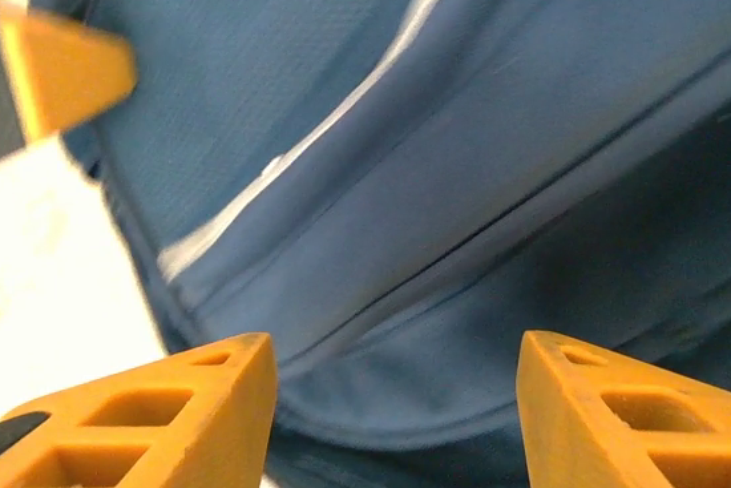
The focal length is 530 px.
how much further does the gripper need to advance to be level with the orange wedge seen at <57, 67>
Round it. The gripper's remaining advance to be level with the orange wedge seen at <57, 67> is 8 cm.
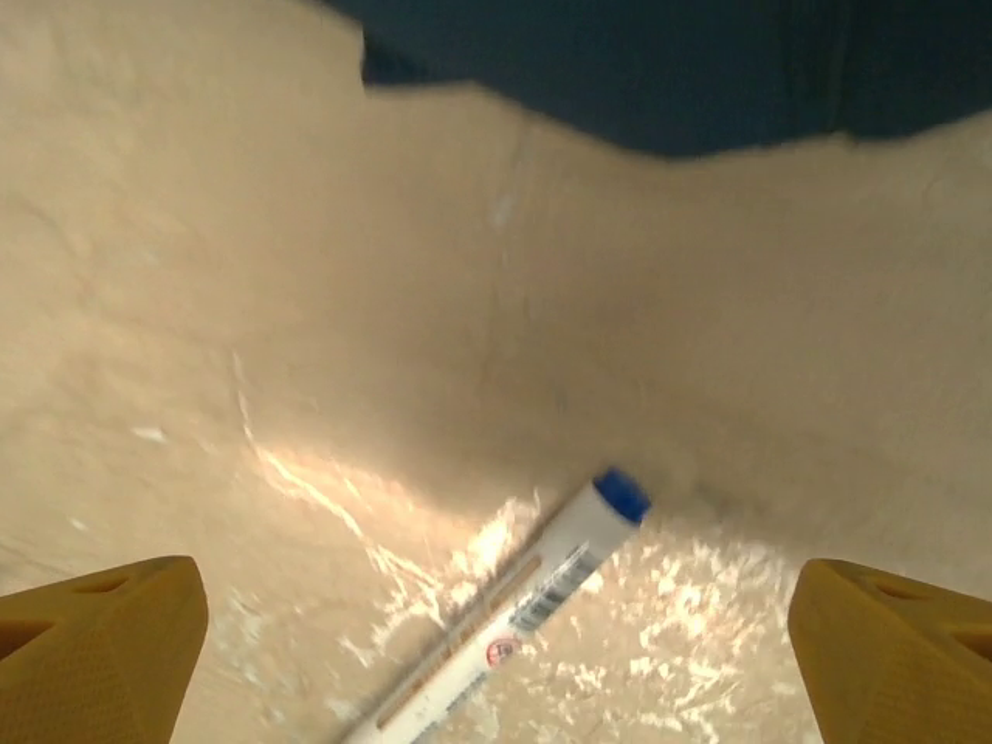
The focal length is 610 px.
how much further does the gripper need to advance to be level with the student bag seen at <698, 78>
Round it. The gripper's remaining advance to be level with the student bag seen at <698, 78> is 7 cm.
